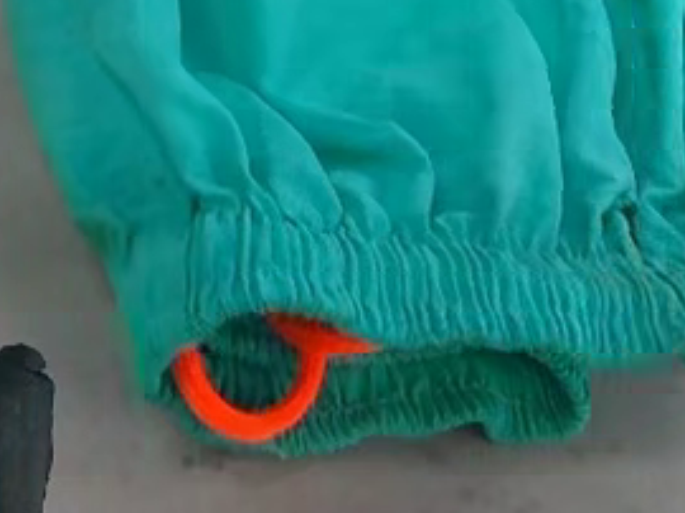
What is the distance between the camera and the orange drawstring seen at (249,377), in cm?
17.3
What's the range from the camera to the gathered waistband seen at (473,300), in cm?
16.4
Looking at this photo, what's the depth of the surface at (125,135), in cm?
16.9
